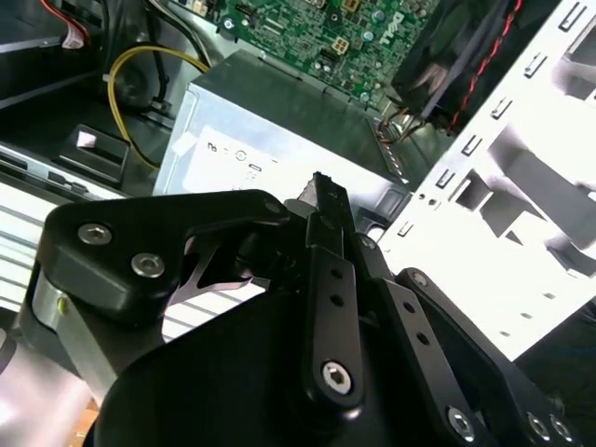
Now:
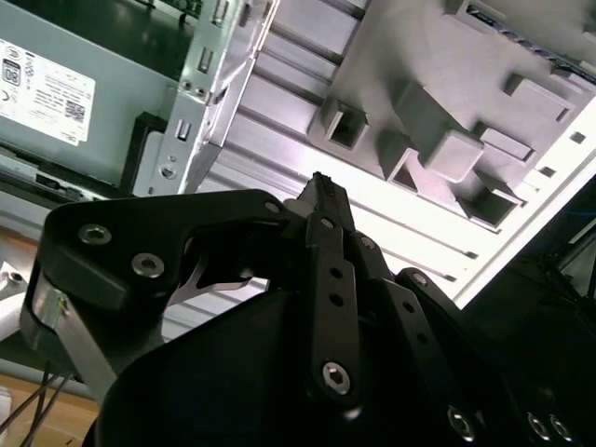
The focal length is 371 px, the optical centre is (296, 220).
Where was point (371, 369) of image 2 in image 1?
on the gripper
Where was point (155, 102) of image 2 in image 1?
[372, 201]
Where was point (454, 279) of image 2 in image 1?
[531, 317]
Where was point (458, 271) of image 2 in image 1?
[536, 310]
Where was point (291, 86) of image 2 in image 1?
hidden
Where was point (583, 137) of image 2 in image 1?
out of view
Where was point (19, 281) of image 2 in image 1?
hidden
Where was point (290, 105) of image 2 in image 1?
hidden
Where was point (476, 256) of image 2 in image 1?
[553, 297]
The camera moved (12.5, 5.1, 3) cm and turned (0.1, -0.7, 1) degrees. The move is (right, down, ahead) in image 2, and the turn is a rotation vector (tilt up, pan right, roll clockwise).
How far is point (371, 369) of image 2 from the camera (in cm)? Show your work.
Match in image 1: it moves with the camera, so can't triangulate
Depth by eye: about 8.0 cm
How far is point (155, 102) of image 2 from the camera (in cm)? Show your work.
Match in image 1: (372, 201)
Lens distortion: small
Corrected for the turn = (372, 201) rotated by (-0.1, 0.7, -1) degrees = (376, 200)
Parallax in x = 376 - 155 = 221 px
Pixels from centre = 376 - 296 = 80 px
Depth = (focal length * move right - pixels from centre * move ahead) / parallax = (371 * 12.5 - 80 * 3) / 221 = (4637.5 - 240) / 221 = 4397.5 / 221 = 19.9 cm
